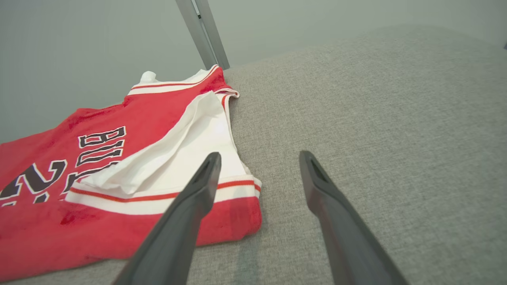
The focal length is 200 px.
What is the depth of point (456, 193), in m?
0.12
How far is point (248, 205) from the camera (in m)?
0.12
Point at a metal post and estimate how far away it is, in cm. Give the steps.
Location: (201, 31)
Opposite edges: (192, 37), (217, 29)
Size in pixels = sqrt((217 - 192)^2 + (37 - 29)^2) = 26 px
Actual size ≈ 7.6 cm
Distance from the camera = focal length * actual size / size in pixels = 200 * 7.6 / 26 = 58.5 cm
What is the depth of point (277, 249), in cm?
11.8
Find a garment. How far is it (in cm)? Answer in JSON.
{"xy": [99, 158], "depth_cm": 21.2}
